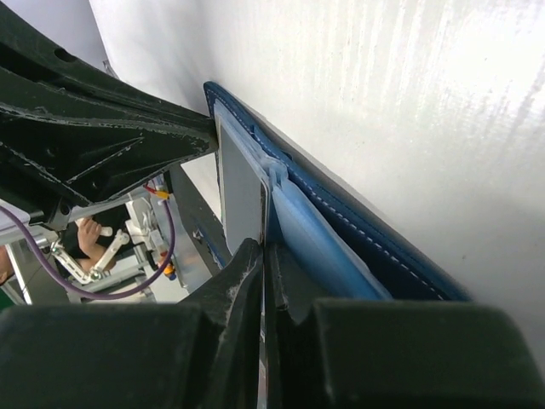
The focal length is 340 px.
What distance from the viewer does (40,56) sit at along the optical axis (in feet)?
0.50

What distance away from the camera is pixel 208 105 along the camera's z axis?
0.595 feet

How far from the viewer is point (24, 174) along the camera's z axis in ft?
0.55

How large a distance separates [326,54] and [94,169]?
0.15 metres

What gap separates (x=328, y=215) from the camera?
0.11m

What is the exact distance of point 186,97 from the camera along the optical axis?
228mm

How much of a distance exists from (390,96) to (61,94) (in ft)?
0.47

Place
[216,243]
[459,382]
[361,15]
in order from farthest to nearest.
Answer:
[216,243]
[361,15]
[459,382]

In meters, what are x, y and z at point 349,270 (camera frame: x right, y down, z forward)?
(0.023, 0.020, 0.096)

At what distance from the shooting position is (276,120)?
12.9 centimetres

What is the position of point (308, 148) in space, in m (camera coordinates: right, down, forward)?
(0.013, -0.019, 0.116)

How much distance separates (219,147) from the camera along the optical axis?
18.1cm

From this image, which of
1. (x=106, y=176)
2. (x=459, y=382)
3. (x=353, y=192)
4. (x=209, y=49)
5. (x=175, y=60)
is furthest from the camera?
(x=175, y=60)

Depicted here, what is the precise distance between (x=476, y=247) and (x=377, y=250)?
0.03 meters

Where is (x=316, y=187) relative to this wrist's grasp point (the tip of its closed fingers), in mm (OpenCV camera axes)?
(17, -23, -40)

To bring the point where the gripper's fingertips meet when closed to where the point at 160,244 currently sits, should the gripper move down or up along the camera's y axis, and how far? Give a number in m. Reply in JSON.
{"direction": "down", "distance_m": 0.093}

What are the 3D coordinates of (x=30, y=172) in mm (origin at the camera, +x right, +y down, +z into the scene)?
(-121, -15, 166)

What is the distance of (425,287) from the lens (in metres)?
0.08

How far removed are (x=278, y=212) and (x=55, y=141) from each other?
125 mm

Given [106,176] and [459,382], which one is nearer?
[459,382]

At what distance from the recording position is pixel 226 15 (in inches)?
5.27

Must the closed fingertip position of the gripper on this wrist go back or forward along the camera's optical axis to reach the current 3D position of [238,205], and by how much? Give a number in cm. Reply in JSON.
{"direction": "forward", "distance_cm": 2.4}

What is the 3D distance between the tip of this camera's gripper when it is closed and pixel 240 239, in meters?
0.04

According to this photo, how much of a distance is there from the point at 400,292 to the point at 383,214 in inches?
0.85

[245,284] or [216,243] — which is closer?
[245,284]

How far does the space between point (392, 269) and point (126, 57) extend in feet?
1.37
